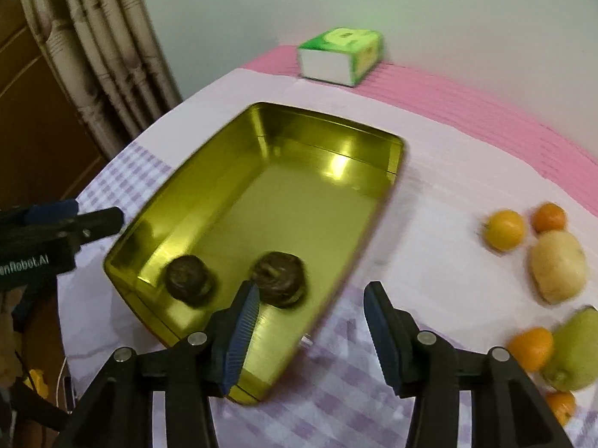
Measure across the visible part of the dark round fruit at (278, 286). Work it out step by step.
Physical size ≈ 3.9 cm
Edge pixels: (275, 252), (280, 306)
Size in pixels = √((280 - 275)² + (306 - 252)²) = 54 px
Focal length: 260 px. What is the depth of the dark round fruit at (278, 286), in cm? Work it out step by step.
Distance from the camera = focal length × physical size / size in pixels = 260 × 3.9 / 54 = 18.8 cm
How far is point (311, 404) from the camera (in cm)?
14.7
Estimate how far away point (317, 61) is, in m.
0.347
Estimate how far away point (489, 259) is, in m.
0.189
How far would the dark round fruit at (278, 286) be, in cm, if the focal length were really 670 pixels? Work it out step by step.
Distance from the camera = focal length × physical size / size in pixels = 670 × 3.9 / 54 = 48.4 cm
